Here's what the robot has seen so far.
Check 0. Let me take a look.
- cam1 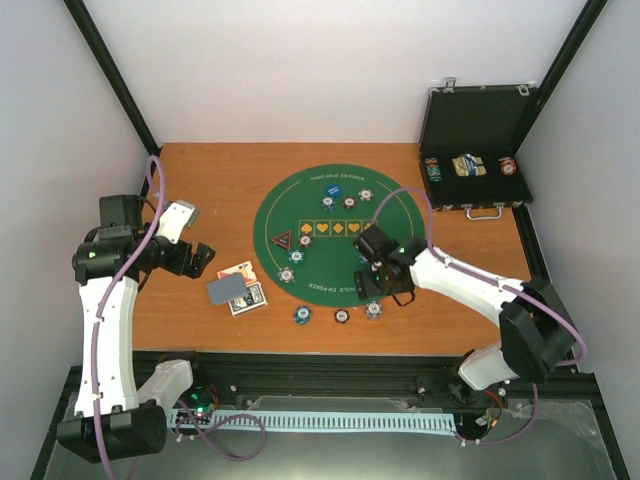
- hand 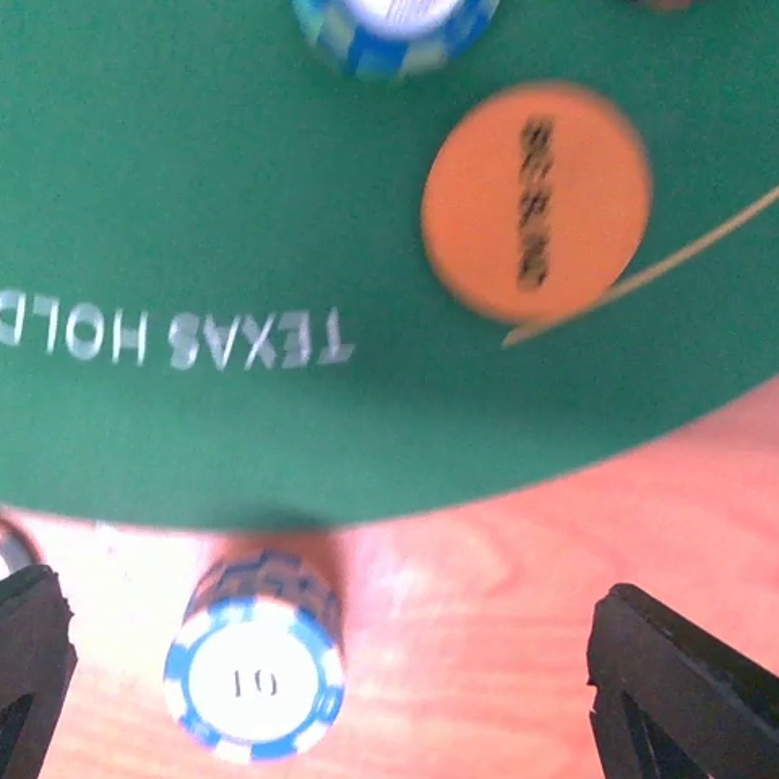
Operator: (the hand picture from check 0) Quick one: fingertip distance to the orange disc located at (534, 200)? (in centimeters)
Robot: 10 cm
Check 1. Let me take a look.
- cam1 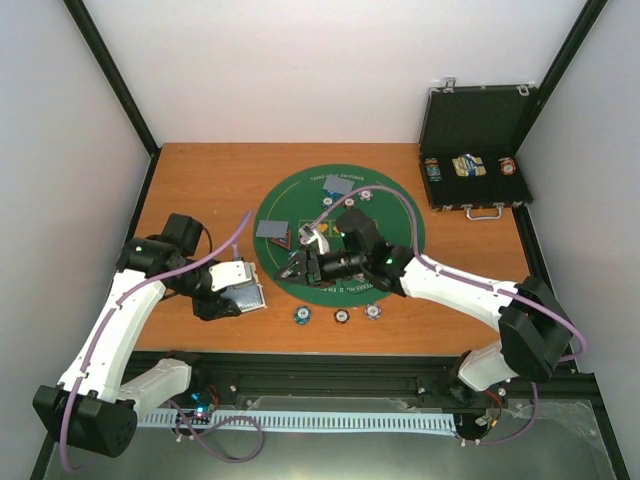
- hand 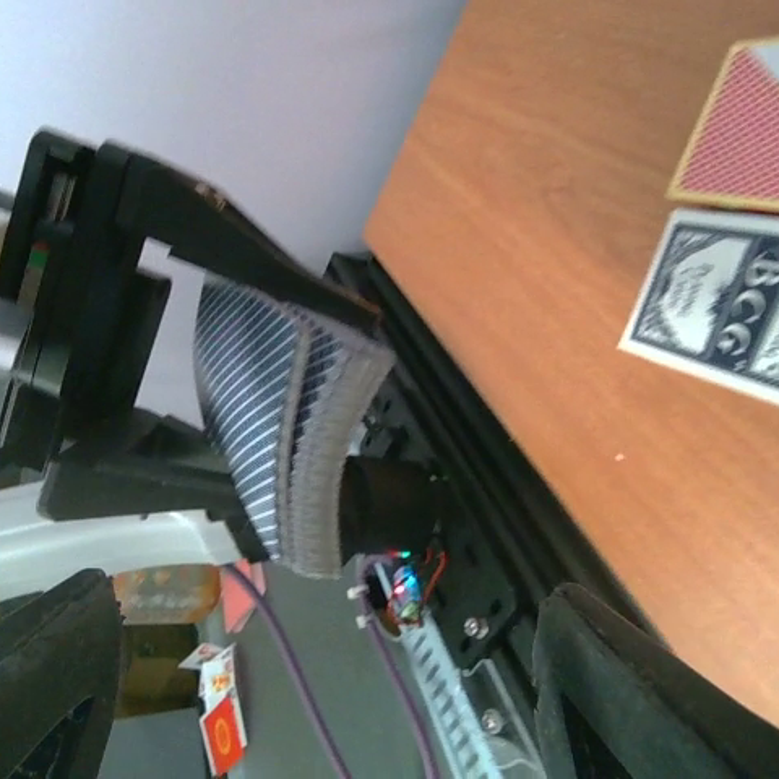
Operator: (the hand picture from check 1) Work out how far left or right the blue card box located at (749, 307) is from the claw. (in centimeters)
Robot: Right 16 cm
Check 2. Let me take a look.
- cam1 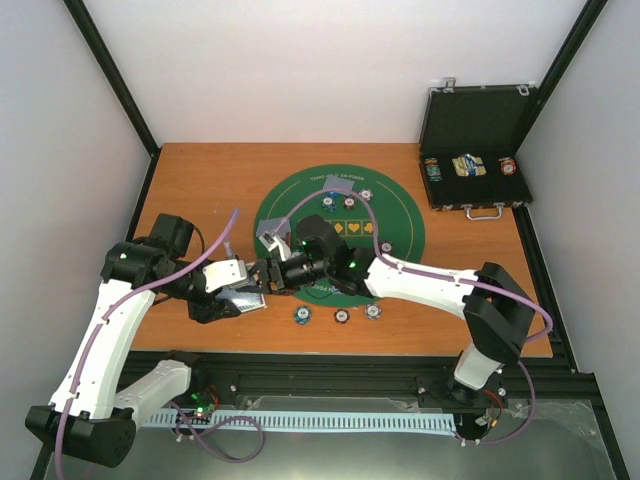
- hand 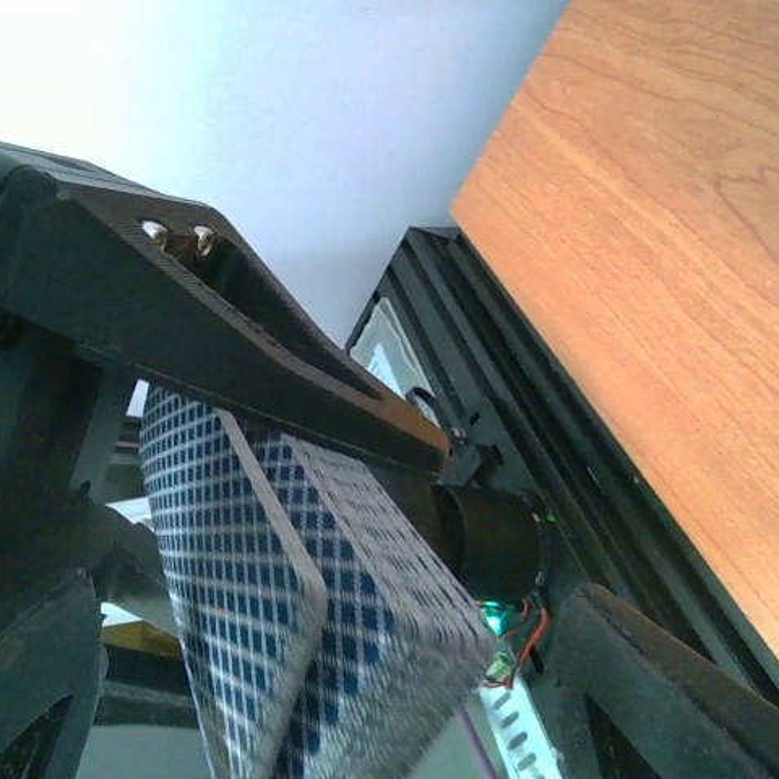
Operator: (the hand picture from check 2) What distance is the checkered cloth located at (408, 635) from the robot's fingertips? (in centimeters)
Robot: 3 cm
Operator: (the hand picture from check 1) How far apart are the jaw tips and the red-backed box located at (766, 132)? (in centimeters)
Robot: 26 cm
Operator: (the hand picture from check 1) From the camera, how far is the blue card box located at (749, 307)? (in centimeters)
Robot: 24 cm
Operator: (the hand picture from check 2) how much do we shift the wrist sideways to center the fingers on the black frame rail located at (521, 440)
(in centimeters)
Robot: Right 11 cm
